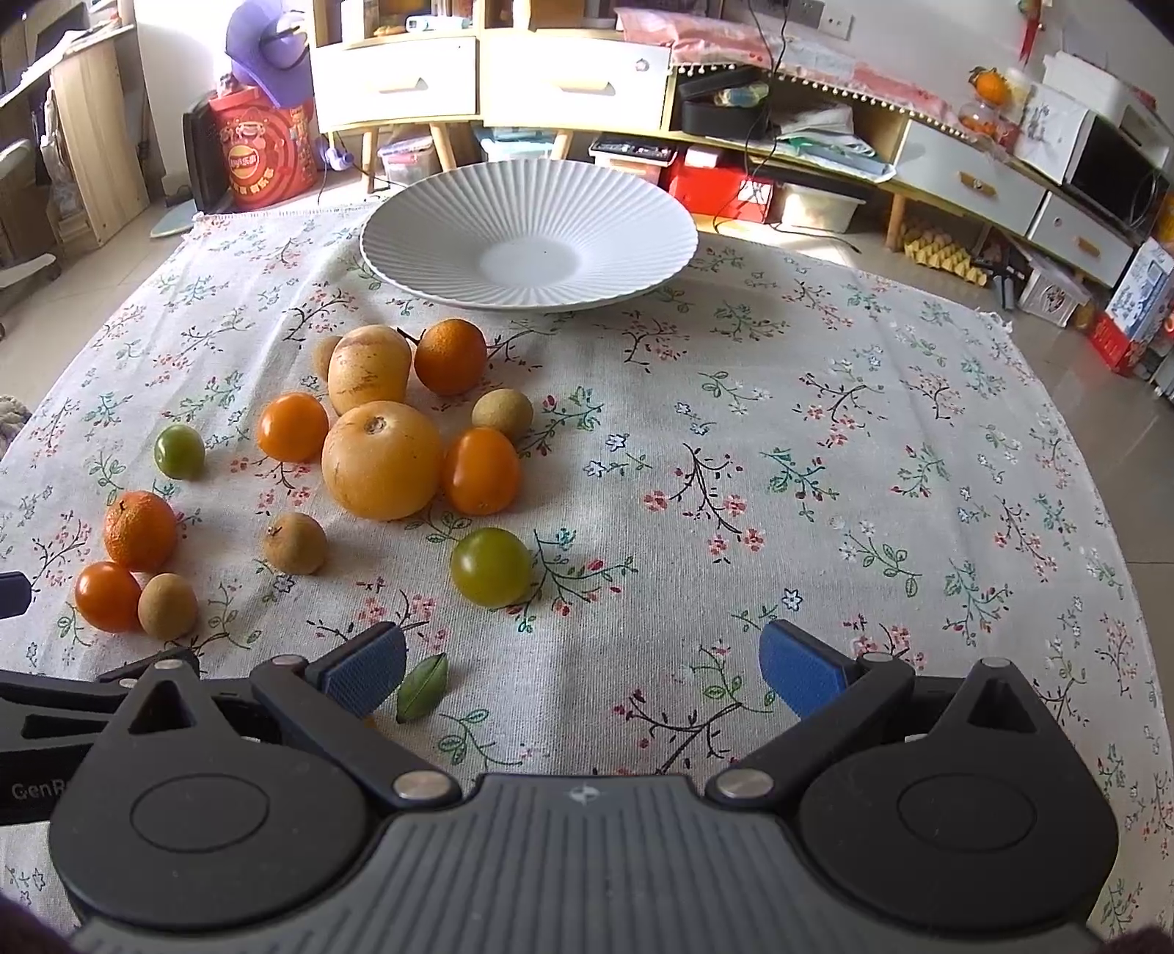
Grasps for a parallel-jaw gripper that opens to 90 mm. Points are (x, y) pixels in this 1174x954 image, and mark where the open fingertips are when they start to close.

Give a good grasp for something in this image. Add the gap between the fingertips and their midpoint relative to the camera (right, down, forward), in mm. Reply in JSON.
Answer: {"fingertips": [[264, 506], [341, 605]], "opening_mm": 64, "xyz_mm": [-112, 21, 195]}

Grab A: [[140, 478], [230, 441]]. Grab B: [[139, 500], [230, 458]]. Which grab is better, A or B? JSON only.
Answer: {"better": "A", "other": "slips"}

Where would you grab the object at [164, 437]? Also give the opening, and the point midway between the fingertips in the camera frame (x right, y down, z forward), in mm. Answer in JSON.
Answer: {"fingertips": [[128, 488], [244, 429]], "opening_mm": 72, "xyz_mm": [-195, -20, 215]}

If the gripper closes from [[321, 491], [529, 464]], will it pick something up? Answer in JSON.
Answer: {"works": true}

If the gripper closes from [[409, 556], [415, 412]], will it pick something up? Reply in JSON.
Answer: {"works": true}

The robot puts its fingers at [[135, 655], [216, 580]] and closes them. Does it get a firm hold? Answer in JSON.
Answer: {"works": true}

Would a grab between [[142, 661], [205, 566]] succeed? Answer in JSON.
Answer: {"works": true}

